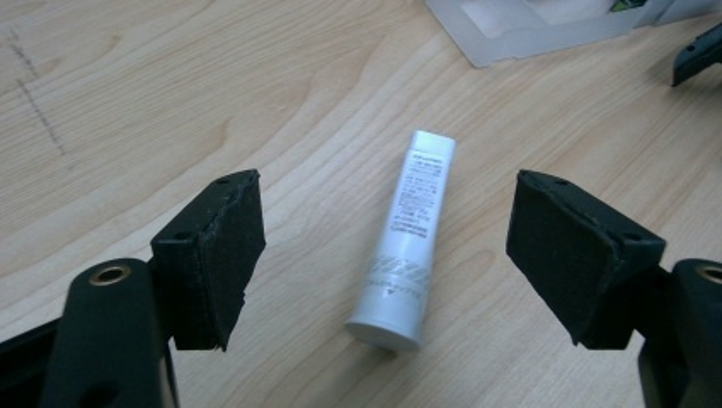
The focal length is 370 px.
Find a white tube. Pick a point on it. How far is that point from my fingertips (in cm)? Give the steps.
Where the fingertips would meet: at (394, 210), depth ≈ 11.2 cm
White tube: at (409, 243), depth ≈ 13.0 cm
Forward = object depth - fingertip depth = 13.0 - 11.2 = 1.8 cm
Right of the fingertips ≈ 0.7 cm
Down from the fingertips ≈ 1.2 cm
Distance = sqrt(forward^2 + right^2 + down^2) = sqrt(1.8^2 + 0.7^2 + 1.2^2) = 2.3 cm
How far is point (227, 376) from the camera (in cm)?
13.0
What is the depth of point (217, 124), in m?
0.184
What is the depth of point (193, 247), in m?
0.070
